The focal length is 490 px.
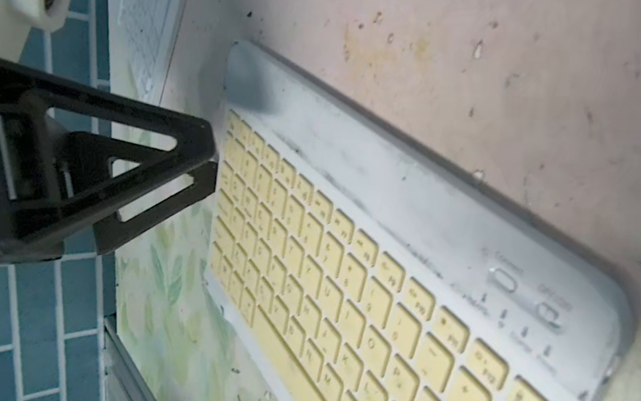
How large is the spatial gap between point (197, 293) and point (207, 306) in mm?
21

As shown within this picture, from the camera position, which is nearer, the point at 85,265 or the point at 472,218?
the point at 472,218

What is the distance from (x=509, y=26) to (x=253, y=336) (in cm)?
21.8

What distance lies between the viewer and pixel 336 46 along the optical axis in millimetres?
213

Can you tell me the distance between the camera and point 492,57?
0.142 metres

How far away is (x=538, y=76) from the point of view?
0.421 ft

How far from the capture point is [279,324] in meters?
0.265

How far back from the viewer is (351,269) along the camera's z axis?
0.676 ft

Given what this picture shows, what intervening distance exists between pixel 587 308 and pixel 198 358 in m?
0.317

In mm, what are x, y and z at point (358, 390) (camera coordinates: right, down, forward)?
(17, 75, 205)

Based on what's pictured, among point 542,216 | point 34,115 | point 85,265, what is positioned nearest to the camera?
point 542,216

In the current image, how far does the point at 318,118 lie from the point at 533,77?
0.366ft

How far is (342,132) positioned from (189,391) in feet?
0.898

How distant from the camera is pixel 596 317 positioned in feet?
0.370

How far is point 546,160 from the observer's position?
127mm

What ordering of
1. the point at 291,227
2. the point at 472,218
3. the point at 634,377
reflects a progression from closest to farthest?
the point at 634,377 < the point at 472,218 < the point at 291,227

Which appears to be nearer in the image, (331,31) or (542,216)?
(542,216)

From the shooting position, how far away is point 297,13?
0.238 metres

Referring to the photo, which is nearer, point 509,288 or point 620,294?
point 620,294

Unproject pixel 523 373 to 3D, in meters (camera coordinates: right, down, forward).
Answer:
(0.059, 0.047, 0.132)

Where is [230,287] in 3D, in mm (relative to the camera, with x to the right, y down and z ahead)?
(-53, 51, 320)

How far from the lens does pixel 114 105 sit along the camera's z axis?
22.2 centimetres

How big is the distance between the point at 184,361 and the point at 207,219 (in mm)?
124
